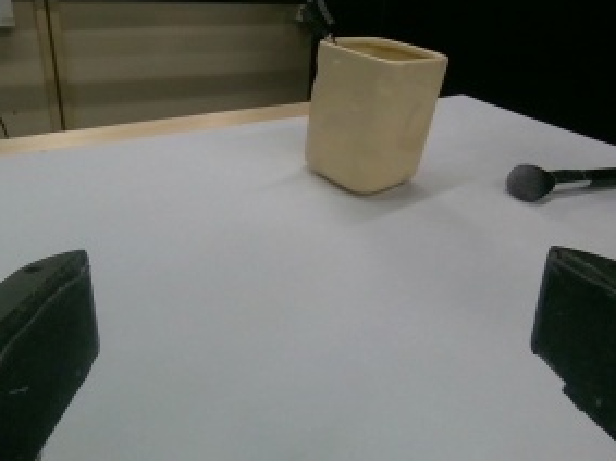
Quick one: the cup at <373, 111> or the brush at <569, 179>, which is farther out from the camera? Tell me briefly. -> The brush.
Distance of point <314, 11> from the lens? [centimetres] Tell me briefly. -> Roughly 39.9 cm from the viewpoint.
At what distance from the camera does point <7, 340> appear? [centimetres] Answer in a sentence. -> I'd say 6.1 cm.
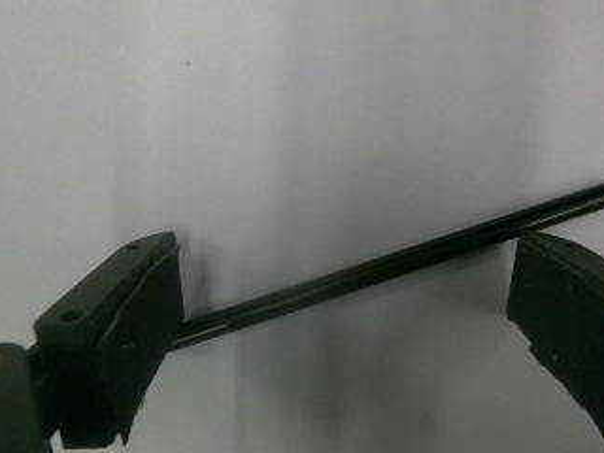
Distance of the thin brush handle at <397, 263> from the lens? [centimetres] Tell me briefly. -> Roughly 9.8 cm from the viewpoint.
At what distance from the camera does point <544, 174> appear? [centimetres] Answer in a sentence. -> I'd say 9.9 cm.
